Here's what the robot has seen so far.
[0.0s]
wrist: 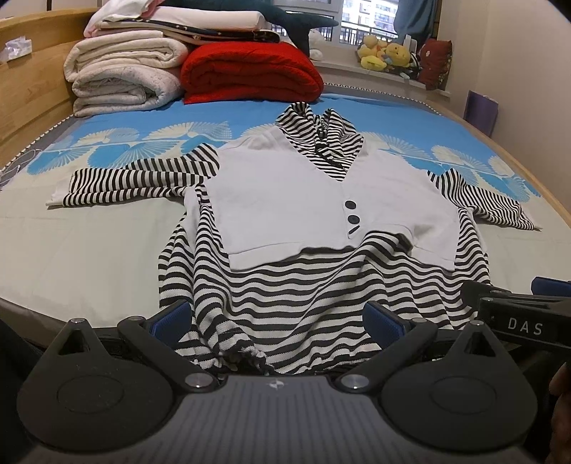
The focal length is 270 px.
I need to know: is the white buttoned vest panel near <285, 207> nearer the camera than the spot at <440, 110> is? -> yes
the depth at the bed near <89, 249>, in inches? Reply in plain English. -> It's roughly 13 inches from the lens.
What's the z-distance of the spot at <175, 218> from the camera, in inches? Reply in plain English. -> Its depth is about 16 inches.
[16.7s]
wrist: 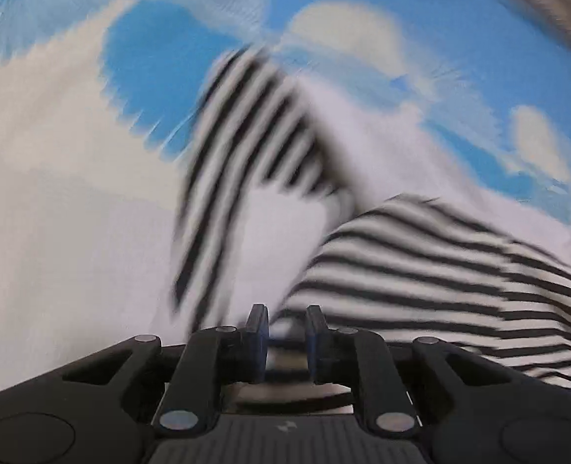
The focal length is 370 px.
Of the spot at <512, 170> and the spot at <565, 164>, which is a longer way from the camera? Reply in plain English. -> The spot at <565, 164>.
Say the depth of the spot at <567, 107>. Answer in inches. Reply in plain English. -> It's roughly 21 inches from the lens.
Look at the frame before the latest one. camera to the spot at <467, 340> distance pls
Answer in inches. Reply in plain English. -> Roughly 3 inches from the viewpoint.
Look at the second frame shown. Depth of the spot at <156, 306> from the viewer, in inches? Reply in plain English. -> Approximately 7 inches.
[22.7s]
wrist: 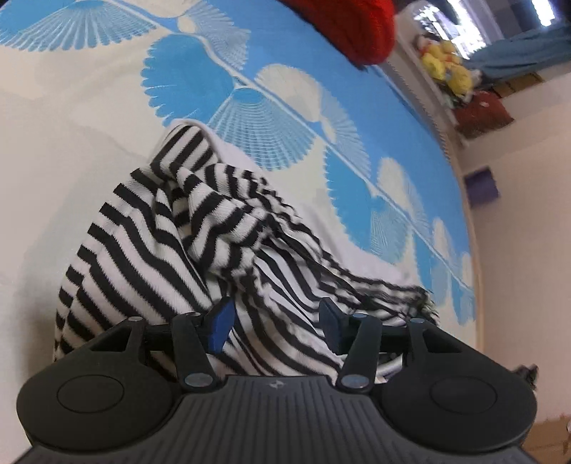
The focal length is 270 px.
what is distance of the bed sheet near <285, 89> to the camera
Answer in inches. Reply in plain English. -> Estimated at 15 inches.
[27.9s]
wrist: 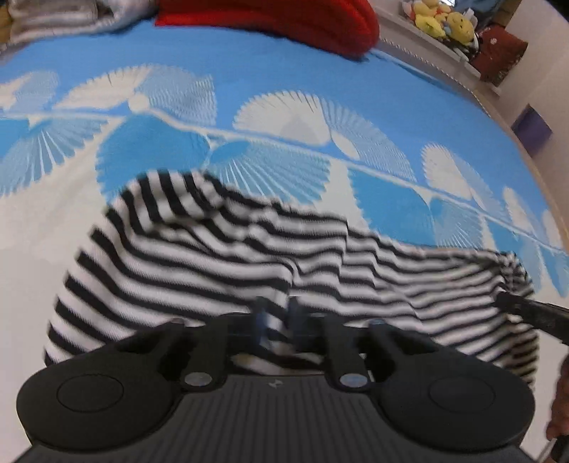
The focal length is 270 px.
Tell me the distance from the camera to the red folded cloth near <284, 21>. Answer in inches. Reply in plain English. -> It's 19 inches away.
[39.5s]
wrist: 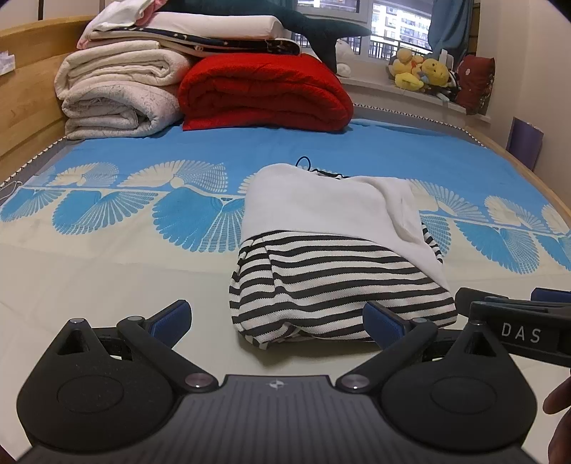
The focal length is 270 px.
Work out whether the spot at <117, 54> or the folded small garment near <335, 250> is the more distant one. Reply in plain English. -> It would be the spot at <117, 54>.
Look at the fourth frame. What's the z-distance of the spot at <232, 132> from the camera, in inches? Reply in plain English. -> Its depth is about 12 inches.
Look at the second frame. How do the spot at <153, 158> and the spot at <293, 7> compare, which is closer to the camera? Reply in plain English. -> Should be the spot at <153, 158>.
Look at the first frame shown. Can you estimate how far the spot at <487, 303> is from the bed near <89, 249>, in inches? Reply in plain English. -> I'd say 19 inches.
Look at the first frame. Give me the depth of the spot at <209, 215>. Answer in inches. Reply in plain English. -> Estimated at 15 inches.
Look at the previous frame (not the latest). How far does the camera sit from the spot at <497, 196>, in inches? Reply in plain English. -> It's 17 inches away.
